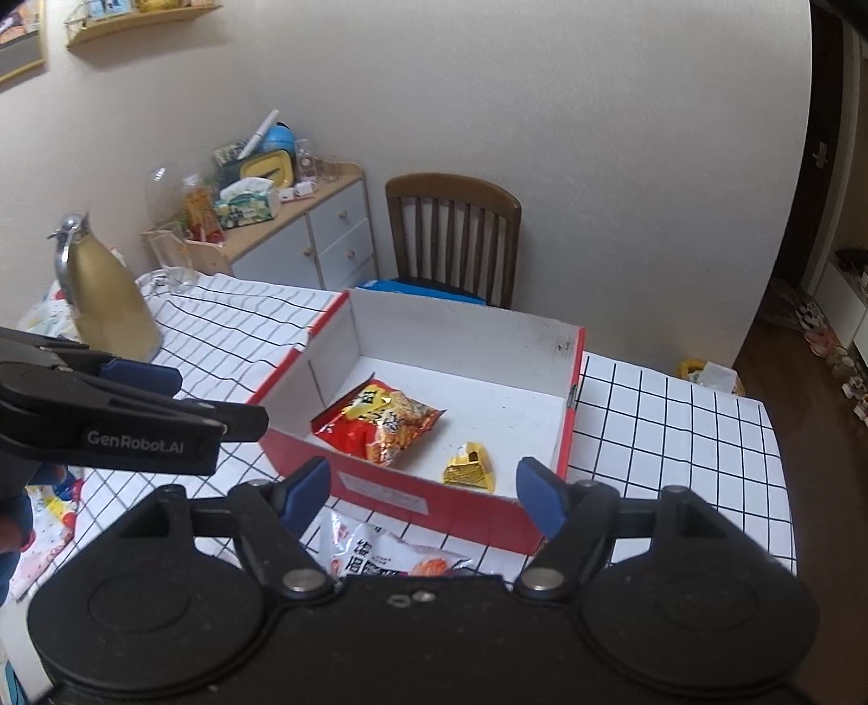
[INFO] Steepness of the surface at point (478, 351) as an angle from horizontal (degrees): 87 deg
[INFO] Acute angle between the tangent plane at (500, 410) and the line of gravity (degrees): 88 deg
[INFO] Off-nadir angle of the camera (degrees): 49 deg
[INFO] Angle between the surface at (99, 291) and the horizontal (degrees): 86 deg
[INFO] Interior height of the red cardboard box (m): 0.102m
